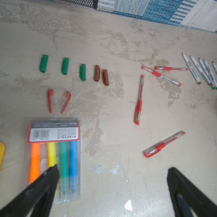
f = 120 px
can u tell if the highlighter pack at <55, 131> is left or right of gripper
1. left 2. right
1
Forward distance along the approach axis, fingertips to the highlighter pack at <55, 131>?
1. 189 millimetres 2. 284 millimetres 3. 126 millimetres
3
